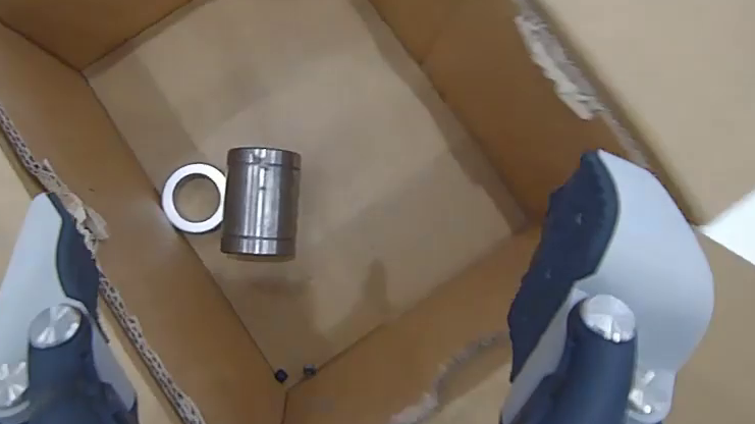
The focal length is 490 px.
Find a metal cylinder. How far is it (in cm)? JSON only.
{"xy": [263, 178], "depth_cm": 30.7}
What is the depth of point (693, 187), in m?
0.202
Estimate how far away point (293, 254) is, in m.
0.326
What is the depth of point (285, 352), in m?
0.348
